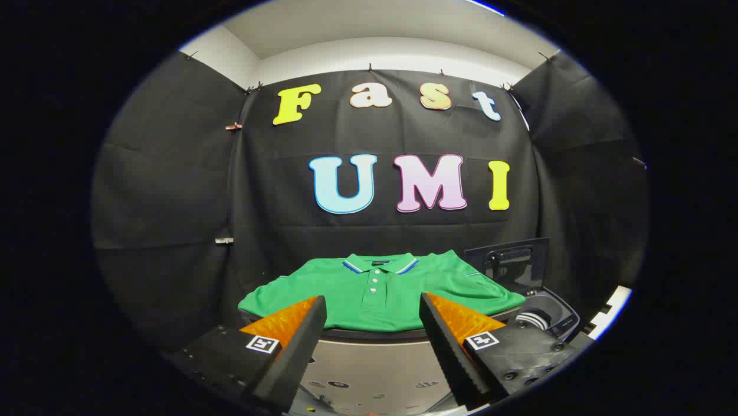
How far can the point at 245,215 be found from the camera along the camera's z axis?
850mm

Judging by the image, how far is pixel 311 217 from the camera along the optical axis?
0.88 meters

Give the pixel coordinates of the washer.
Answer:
(551, 318)

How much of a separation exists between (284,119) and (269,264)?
0.89 meters

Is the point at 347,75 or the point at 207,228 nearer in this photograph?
the point at 207,228

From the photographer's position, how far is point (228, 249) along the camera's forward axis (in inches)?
32.44

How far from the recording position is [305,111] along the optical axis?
89.9 cm

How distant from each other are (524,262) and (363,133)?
0.93 meters

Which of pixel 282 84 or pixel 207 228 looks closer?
pixel 207 228

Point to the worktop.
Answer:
(368, 335)

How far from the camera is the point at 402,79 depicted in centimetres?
92.2

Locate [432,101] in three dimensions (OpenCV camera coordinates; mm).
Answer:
(362, -707, 917)

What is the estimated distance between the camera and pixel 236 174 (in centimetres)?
84.8

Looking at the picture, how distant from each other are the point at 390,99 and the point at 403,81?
0.21m

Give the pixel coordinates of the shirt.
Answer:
[380,288]

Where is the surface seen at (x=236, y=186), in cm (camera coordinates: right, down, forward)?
(-69.8, -13.9, 84.3)

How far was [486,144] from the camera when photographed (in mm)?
909

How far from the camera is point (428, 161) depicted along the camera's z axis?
0.91 meters

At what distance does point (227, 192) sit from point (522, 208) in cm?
167.7
